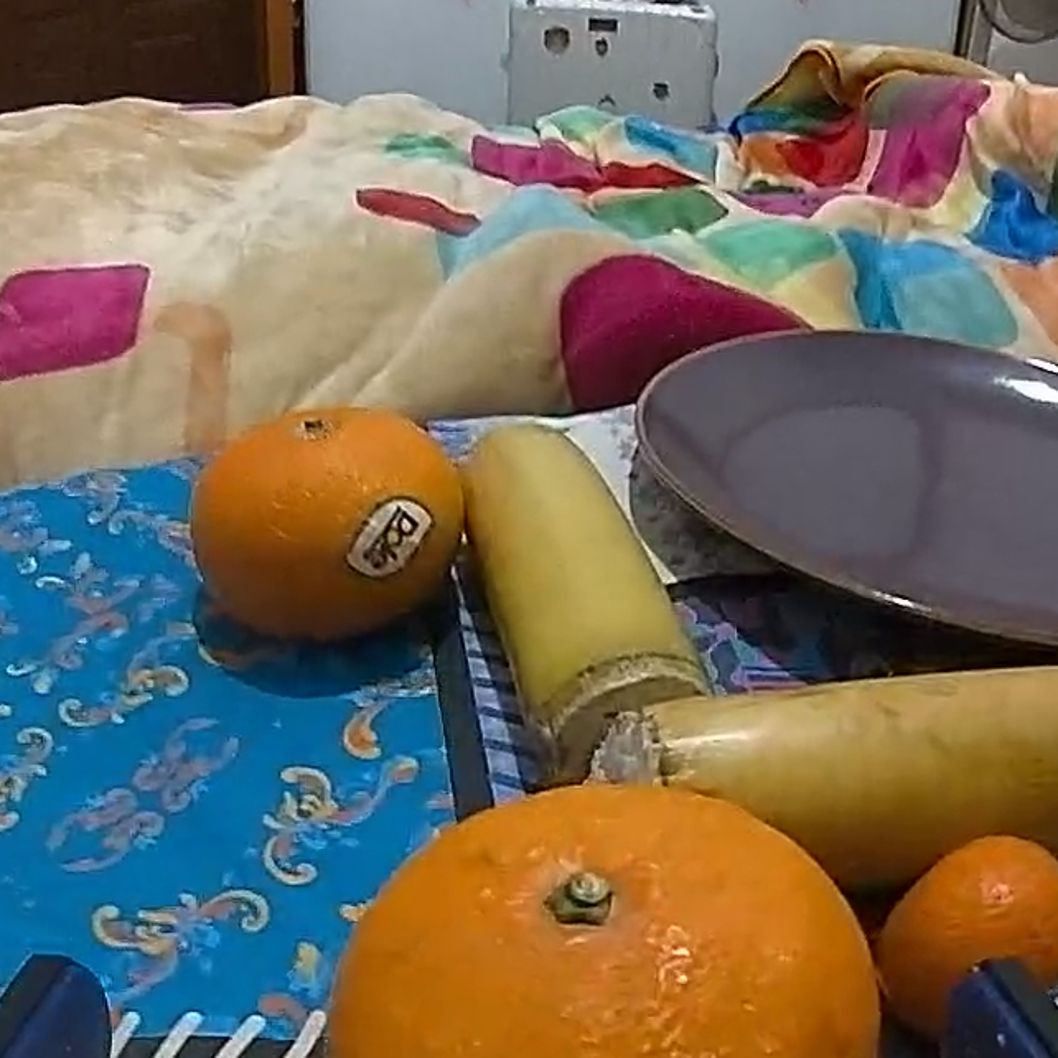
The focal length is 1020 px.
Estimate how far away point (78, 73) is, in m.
2.07
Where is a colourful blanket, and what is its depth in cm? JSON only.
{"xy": [360, 276], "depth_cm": 51.3}
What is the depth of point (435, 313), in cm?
47.2
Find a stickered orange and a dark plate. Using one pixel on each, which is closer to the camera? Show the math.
Stickered orange: pixel (330, 519), depth ≈ 20.5 cm
Dark plate: pixel (953, 490), depth ≈ 28.0 cm
Depths: 20.5 < 28.0
Answer: stickered orange
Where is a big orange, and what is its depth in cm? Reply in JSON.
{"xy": [602, 1047], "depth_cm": 9.2}
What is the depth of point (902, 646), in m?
0.23
